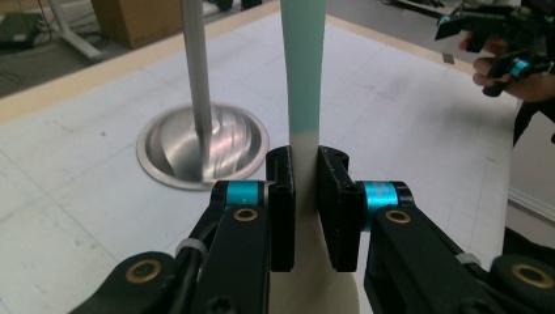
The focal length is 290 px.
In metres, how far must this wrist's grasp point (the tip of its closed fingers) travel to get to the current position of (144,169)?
0.232

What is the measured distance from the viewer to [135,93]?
1.265ft

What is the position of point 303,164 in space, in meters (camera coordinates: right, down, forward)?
(0.009, 0.003, 0.105)

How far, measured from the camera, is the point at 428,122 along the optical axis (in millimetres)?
415

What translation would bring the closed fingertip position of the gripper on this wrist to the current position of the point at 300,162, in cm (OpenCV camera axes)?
(-0.1, -0.5, -0.8)

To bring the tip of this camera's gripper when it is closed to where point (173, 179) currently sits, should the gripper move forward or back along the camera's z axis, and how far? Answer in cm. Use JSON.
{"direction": "forward", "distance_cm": 17.3}

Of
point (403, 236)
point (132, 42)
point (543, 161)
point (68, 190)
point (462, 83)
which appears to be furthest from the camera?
point (132, 42)

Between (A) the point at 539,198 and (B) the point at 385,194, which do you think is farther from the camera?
(A) the point at 539,198

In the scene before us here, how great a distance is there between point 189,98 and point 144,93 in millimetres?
61

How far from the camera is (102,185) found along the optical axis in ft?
0.906

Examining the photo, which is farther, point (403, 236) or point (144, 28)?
point (144, 28)

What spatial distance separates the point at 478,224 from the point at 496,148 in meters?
0.155

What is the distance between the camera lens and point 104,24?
1.761m

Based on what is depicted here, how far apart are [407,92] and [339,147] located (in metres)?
0.204

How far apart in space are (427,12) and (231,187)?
3.501 meters

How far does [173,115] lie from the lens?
34.9cm

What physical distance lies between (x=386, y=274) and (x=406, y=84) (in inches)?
19.21

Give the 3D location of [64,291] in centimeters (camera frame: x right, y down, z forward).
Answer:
(-15.7, 9.9, 20.8)

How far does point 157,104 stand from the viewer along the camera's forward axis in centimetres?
37.5

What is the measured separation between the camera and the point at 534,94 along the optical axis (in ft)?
1.282

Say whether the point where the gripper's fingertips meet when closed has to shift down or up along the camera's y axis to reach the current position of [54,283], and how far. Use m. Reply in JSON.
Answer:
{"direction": "down", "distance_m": 0.087}

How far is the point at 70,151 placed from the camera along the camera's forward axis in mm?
302

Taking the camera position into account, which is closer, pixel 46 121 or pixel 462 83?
pixel 46 121

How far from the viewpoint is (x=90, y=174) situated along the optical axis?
28.4 centimetres

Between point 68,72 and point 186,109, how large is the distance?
5.249 ft

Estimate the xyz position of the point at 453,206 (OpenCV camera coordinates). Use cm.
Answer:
(19.2, 5.3, 30.8)

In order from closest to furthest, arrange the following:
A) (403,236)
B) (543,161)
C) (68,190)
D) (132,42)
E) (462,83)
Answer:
(403,236), (68,190), (462,83), (543,161), (132,42)
